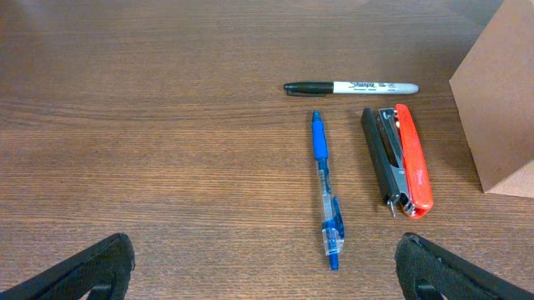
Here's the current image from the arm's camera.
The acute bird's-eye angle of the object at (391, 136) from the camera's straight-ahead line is 2°.
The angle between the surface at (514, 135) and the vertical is 2°.
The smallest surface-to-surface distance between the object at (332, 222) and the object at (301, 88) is 3.0 cm.
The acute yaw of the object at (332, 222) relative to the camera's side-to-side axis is 90°.
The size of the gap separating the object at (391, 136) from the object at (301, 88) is 2.2 cm.
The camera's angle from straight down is 34°.
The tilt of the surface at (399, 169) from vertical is 79°.
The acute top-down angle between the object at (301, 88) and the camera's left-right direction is 2°.
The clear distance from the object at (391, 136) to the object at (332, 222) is 3.4 cm.
